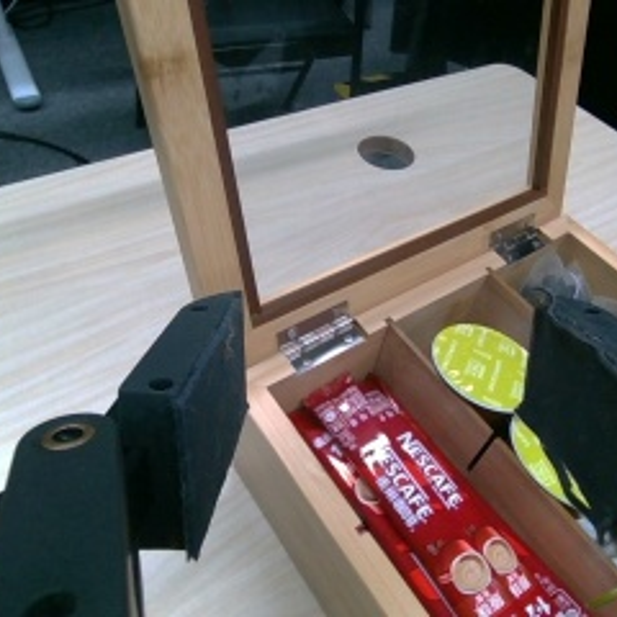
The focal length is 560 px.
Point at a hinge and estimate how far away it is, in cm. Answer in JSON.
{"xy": [327, 332], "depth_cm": 25.2}
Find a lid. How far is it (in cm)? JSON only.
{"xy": [343, 196], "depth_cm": 24.5}
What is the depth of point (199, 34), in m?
0.173
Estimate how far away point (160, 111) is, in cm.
17.7
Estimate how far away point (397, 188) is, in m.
0.263
